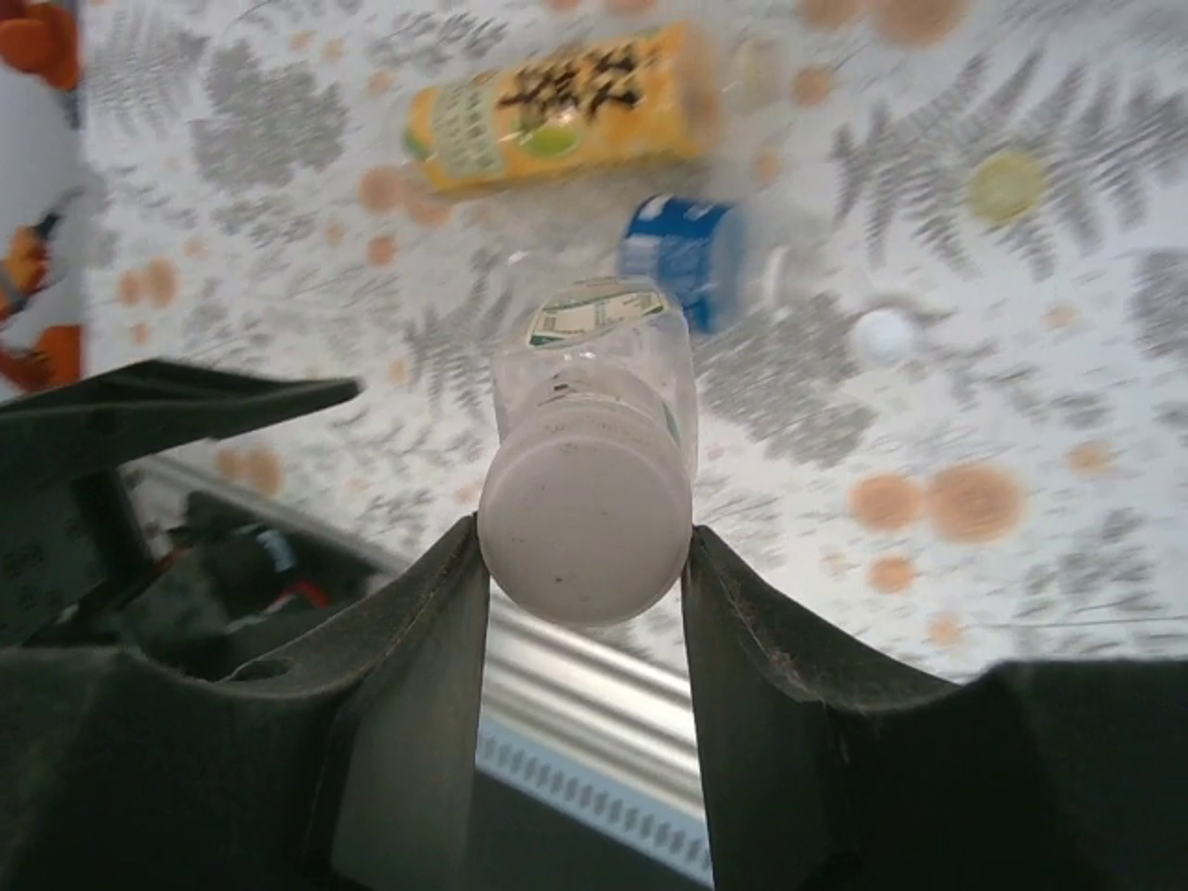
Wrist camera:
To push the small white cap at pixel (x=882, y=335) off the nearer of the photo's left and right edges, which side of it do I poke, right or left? left
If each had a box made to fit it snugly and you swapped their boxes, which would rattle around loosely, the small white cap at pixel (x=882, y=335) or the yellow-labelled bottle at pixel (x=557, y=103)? the small white cap
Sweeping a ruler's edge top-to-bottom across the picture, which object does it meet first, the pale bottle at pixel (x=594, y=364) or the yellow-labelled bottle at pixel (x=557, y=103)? the yellow-labelled bottle
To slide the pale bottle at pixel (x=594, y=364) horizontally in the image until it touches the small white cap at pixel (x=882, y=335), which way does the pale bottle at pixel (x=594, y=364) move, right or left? right
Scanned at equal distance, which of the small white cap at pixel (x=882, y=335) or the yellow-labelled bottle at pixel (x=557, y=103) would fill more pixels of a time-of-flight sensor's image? the yellow-labelled bottle
